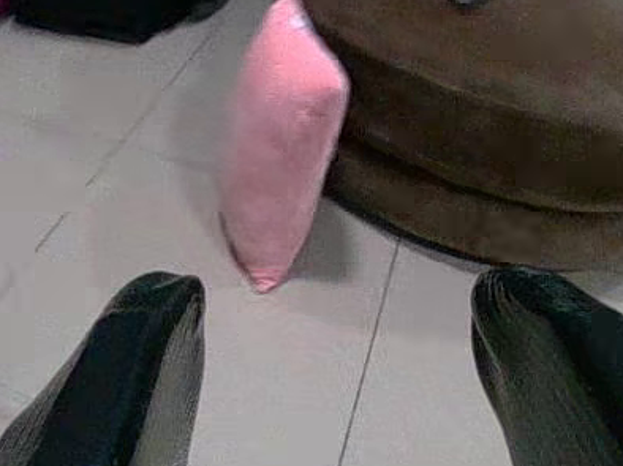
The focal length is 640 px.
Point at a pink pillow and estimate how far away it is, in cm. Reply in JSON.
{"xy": [290, 101], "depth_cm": 80.7}
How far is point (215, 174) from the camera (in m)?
1.179
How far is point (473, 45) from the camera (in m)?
0.833
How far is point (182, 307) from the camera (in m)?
0.085
